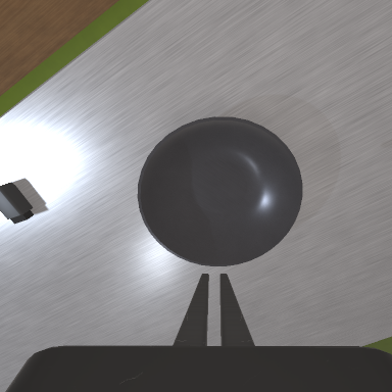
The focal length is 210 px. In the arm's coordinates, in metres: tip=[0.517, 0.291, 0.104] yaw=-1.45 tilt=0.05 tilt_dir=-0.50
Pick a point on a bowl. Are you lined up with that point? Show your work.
Bowl: at (220, 191)
Spot straight below the gripper: (211, 187)
Offset right in the picture ≈ 0.010 m
Offset up in the picture ≈ -0.005 m
Picture right, in the arm's axes = (cos(yaw), sin(yaw)) = (cos(-1.45), sin(-1.45)) = (0.121, -0.993)
Picture up, in the arm's axes = (-sin(yaw), cos(yaw)) = (0.993, 0.121)
Move = offset right · picture right + offset up · picture up = 0.010 · (0.121, -0.993) + (-0.005) · (0.993, 0.121) = (-0.004, -0.011) m
Goal = tip + move = (0.517, 0.291) + (-0.004, -0.011) = (0.513, 0.280) m
Length of the move = √((-0.004)² + (-0.011)²) = 0.012 m
Lined up (within 0.02 m)? 0.012 < 0.02, so yes
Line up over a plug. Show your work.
Plug: at (10, 202)
Spot straight below the gripper: (211, 187)
Offset right in the picture ≈ -0.230 m
Offset up in the picture ≈ -0.012 m
Picture right, in the arm's axes = (cos(yaw), sin(yaw)) = (cos(-1.45), sin(-1.45)) = (0.121, -0.993)
Picture up, in the arm's axes = (-sin(yaw), cos(yaw)) = (0.993, 0.121)
Move = offset right · picture right + offset up · picture up = -0.230 · (0.121, -0.993) + (-0.012) · (0.993, 0.121) = (-0.040, 0.227) m
Goal = tip + move = (0.517, 0.291) + (-0.040, 0.227) = (0.477, 0.518) m
Length of the move = √((-0.040)² + 0.227²) = 0.230 m
Lined up before the move (within 0.02 m)? 0.230 ≥ 0.02, so no
